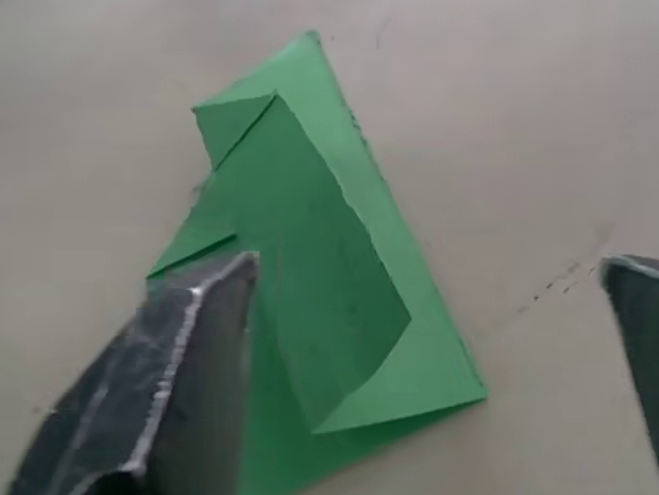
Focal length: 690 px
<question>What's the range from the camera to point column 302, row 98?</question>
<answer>about 21.0 cm</answer>
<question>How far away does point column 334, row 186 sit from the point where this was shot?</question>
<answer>about 19.1 cm</answer>
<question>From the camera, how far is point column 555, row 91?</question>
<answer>about 19.3 cm</answer>
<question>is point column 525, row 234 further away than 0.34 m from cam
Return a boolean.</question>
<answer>false</answer>
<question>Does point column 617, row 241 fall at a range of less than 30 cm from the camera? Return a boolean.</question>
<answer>true</answer>
